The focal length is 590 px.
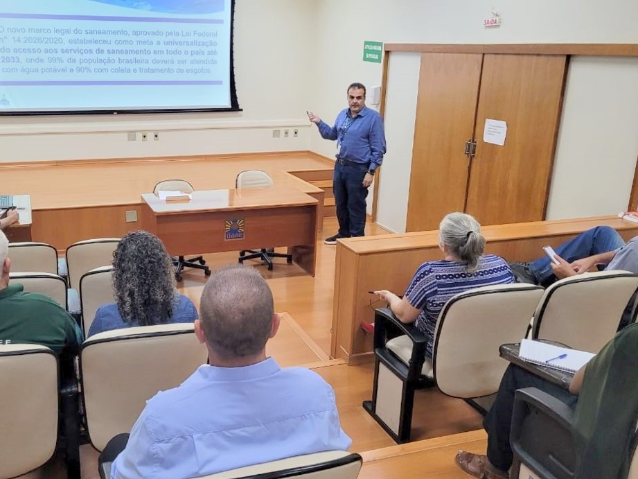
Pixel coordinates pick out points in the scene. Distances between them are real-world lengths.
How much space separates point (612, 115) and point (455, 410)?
7.76ft

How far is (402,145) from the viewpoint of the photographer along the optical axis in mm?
6276

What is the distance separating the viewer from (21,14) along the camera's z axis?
6.49 metres

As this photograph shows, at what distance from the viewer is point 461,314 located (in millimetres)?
2318

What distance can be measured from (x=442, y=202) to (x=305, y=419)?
4687 millimetres

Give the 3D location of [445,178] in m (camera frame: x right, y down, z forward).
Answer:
(1.20, -0.58, 5.61)

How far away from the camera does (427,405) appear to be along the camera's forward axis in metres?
3.02

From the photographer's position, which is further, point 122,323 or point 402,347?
point 402,347

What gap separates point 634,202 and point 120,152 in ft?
19.1

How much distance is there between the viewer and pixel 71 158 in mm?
7168

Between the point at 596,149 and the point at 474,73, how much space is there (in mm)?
1396

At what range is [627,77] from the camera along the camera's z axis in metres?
3.89

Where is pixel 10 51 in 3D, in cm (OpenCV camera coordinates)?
(-353, -215, 656)

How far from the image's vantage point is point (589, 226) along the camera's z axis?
380 cm

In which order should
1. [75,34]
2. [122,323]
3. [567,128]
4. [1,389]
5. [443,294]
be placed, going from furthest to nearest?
[75,34]
[567,128]
[443,294]
[122,323]
[1,389]

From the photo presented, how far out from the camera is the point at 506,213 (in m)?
4.90

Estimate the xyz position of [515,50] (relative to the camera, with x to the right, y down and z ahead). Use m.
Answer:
(1.54, -1.48, 4.68)

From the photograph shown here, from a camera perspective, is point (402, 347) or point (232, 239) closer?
point (402, 347)

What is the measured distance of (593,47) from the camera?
4.04 metres

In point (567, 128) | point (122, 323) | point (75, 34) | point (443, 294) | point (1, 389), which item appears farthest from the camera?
point (75, 34)

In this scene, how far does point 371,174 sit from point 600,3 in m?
2.25

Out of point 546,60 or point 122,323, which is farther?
point 546,60

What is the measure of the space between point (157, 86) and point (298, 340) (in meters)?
4.78
